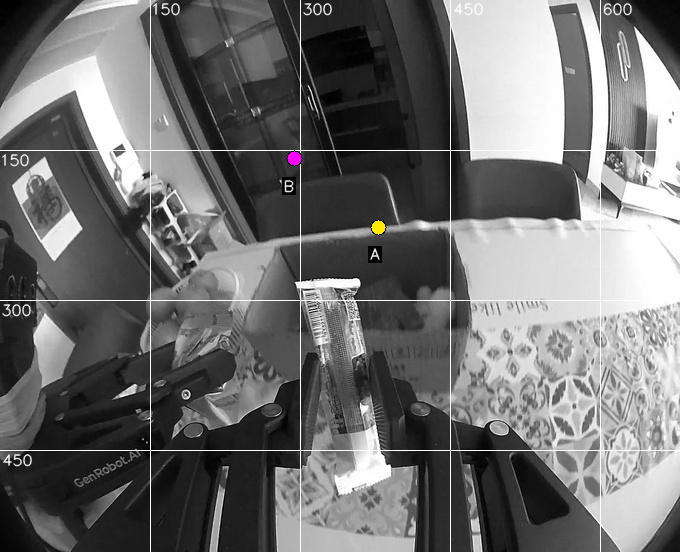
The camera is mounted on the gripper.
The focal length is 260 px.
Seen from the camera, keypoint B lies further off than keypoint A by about 798 mm.
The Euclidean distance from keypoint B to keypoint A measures 1094 mm.
